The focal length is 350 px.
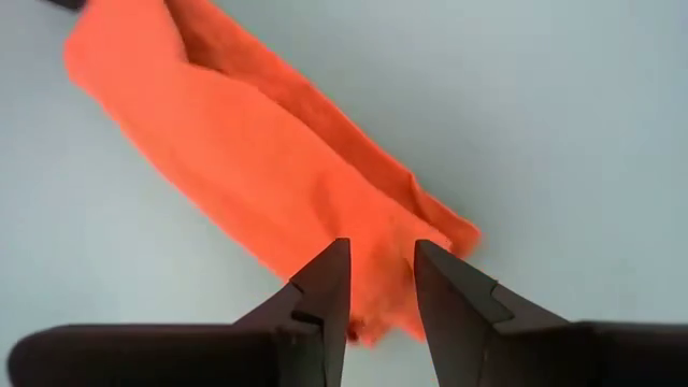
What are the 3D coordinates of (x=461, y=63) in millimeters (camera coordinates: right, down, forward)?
(53, -59, 156)

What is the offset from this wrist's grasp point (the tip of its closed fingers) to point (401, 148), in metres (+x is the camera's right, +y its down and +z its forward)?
(0.016, -0.041, 0.057)

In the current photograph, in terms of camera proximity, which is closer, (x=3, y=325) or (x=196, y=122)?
(x=196, y=122)

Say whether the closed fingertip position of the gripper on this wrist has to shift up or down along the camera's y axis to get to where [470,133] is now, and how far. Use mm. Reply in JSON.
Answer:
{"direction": "up", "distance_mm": 46}

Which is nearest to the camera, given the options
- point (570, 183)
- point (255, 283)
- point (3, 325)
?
point (570, 183)

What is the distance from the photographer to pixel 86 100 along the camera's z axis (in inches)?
9.15

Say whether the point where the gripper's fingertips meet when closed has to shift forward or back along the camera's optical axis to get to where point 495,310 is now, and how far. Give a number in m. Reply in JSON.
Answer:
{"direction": "back", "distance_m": 0.047}

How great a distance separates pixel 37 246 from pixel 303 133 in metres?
0.25

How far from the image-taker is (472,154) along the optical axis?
156 millimetres

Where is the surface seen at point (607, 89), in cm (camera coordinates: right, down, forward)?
(10.5, -4.2, 13.7)

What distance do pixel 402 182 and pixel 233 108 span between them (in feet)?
0.27

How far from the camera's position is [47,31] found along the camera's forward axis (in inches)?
9.38

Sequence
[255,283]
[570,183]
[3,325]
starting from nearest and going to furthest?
1. [570,183]
2. [255,283]
3. [3,325]

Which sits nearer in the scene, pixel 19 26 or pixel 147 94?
pixel 147 94

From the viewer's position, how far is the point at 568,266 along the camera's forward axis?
145mm

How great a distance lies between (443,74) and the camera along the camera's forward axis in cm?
15.8

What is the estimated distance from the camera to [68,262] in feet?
0.82

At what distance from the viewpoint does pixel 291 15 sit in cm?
18.0

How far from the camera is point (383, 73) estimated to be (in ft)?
0.55

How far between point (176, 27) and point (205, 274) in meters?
0.14

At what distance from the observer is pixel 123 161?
22.7 cm

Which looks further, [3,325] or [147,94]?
[3,325]

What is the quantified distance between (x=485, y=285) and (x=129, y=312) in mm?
247

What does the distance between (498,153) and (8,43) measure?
34.2 cm

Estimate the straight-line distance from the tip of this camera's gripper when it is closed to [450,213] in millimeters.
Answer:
54

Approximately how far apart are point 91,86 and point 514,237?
0.707 ft

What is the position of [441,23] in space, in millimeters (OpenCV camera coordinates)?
(44, -79, 157)
